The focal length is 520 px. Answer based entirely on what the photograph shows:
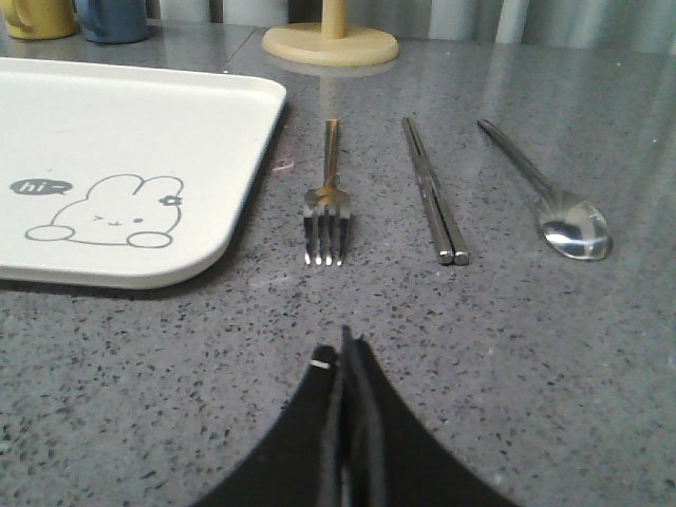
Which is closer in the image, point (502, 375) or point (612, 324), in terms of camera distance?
point (502, 375)

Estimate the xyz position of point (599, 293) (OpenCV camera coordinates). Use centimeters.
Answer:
(11.8, 2.3, 23.3)

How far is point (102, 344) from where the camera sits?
19.1 centimetres

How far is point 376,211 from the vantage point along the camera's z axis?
28.3 centimetres

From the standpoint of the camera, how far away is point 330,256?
24.3 centimetres

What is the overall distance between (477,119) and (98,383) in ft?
1.10

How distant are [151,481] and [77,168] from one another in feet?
0.69

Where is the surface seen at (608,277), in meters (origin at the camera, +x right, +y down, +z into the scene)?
(0.127, 0.017, 0.244)

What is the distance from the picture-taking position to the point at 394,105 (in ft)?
1.41

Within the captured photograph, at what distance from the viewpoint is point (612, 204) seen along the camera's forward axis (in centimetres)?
30.5

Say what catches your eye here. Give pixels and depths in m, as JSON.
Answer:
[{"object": "table", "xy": [507, 338], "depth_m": 0.205}, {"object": "fork", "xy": [324, 200], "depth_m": 0.258}]

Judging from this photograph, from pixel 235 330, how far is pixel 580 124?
1.118ft

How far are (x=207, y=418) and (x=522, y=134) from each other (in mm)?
316

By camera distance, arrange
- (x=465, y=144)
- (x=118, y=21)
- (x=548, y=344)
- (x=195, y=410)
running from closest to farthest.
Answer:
(x=195, y=410)
(x=548, y=344)
(x=465, y=144)
(x=118, y=21)

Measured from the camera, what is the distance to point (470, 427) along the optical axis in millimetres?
170

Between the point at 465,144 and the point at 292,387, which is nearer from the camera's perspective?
the point at 292,387

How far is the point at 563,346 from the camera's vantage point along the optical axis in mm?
203

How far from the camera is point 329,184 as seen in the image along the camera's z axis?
295 mm
